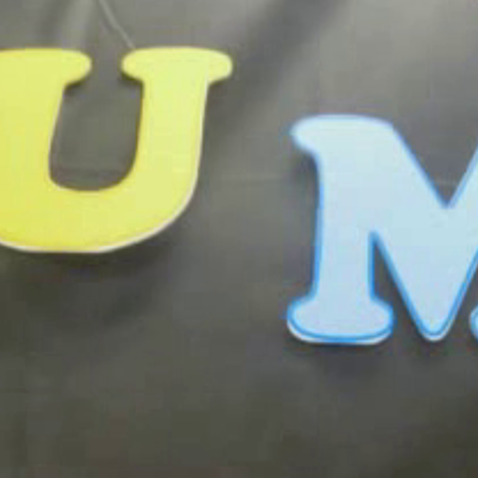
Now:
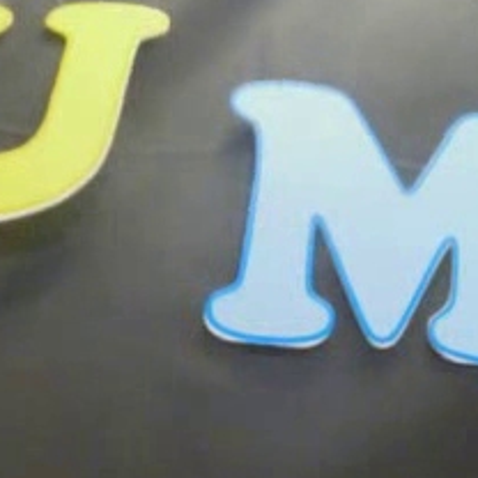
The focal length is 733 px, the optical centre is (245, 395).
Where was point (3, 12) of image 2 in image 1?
[81, 58]
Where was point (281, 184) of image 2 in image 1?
[341, 207]
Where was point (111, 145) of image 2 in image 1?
[196, 180]
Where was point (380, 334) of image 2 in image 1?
[432, 329]
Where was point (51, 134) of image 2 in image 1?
[143, 171]
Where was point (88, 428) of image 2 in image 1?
[198, 420]
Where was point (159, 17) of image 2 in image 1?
[223, 60]
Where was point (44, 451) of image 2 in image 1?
[163, 441]
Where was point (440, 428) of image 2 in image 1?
out of view
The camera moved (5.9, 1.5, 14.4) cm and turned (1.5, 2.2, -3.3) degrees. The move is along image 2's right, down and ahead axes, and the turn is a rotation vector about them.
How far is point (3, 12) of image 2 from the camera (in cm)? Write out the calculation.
Same point in image 1: (81, 58)
Lens distortion: too large to triangulate
Depth by eye ≈ 73.8 cm
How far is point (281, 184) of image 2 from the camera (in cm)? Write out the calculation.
Same point in image 1: (341, 207)
Lens distortion: too large to triangulate
Depth by eye ≈ 72.1 cm
